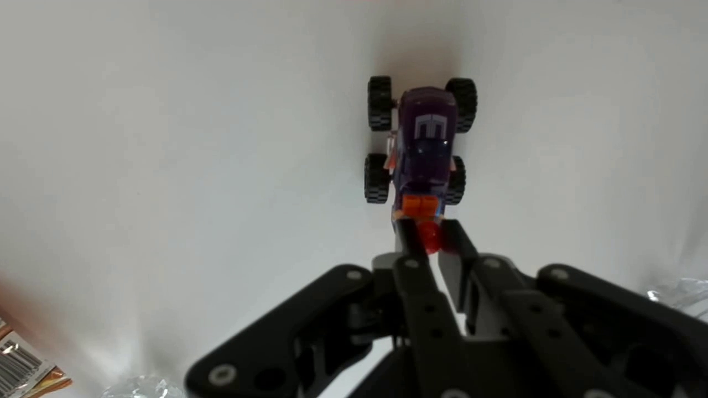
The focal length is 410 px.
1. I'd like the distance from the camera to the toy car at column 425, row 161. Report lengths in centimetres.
About 19 centimetres
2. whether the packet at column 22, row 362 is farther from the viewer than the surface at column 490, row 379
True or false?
True
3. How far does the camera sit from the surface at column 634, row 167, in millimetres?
About 238 millimetres
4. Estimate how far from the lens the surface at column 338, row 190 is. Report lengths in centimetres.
About 24 centimetres
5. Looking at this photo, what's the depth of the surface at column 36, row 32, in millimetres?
About 204 millimetres
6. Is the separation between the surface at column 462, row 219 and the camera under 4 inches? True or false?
False
